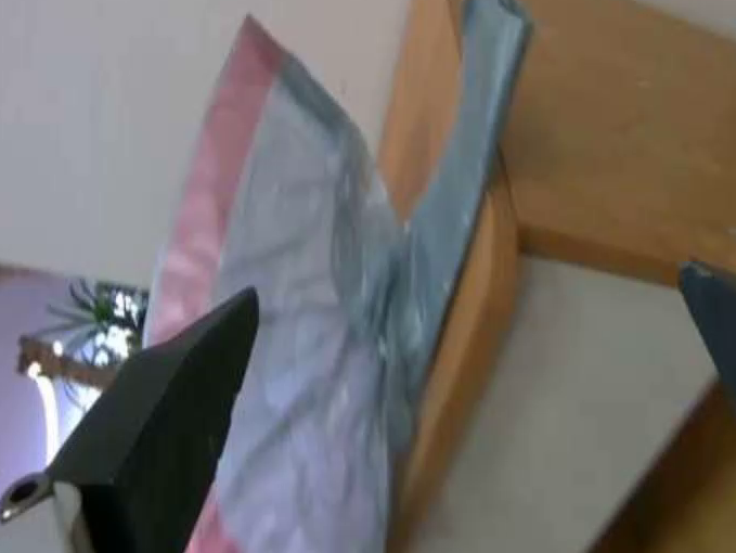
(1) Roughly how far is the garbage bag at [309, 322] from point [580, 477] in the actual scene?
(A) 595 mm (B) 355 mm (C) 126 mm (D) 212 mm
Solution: (D) 212 mm
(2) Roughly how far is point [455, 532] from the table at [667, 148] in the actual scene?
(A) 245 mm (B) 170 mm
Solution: (A) 245 mm
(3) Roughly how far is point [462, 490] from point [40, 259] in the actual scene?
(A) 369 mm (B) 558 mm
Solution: (B) 558 mm
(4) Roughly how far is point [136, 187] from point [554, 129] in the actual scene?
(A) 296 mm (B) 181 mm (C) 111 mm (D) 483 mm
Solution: (D) 483 mm
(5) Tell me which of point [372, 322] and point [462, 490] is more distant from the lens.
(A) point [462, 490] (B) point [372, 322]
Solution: (A) point [462, 490]
